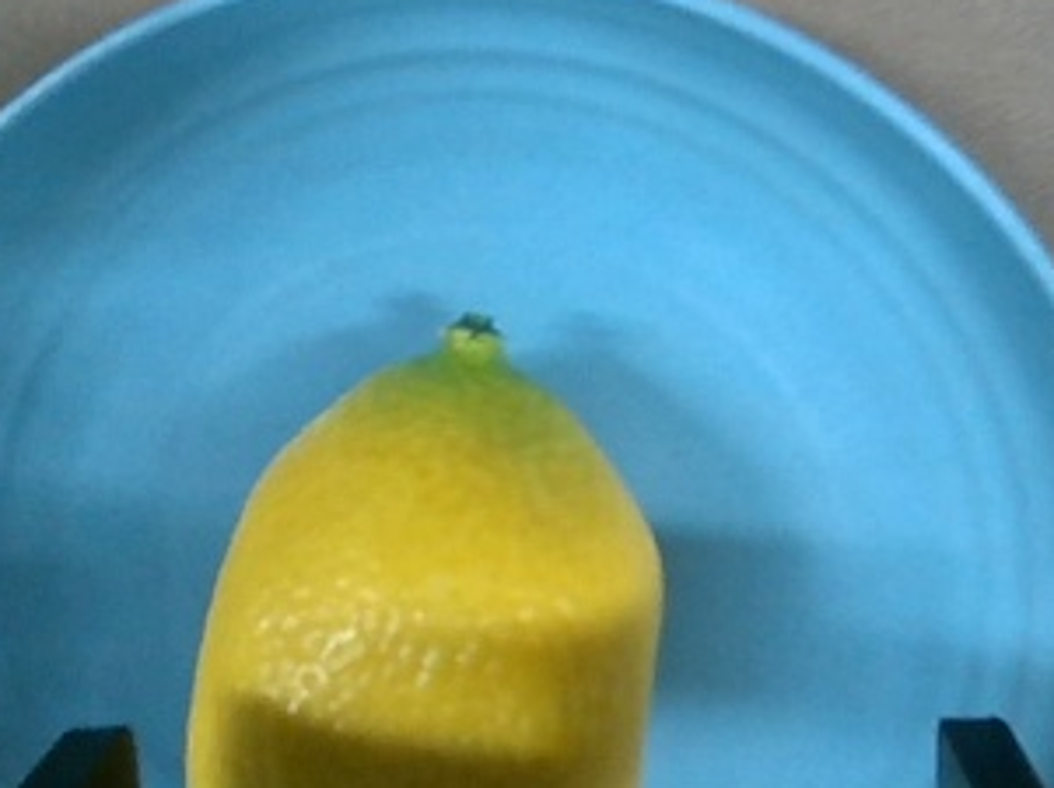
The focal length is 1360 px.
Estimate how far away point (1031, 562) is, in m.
0.195
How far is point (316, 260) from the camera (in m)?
0.202
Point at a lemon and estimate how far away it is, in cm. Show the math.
Position in the image: (428, 681)
Edge pixels: (200, 645), (649, 699)
Size in the image = √((649 − 200)² + (699 − 645)²) = 452 px
True size ≈ 5.5 cm
Distance = focal length × true size ÷ size in the image = 1360 × 5.5 ÷ 452 = 16.5 cm
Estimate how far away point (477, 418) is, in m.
0.171
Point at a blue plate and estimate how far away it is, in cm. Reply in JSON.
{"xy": [905, 348], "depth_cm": 19.5}
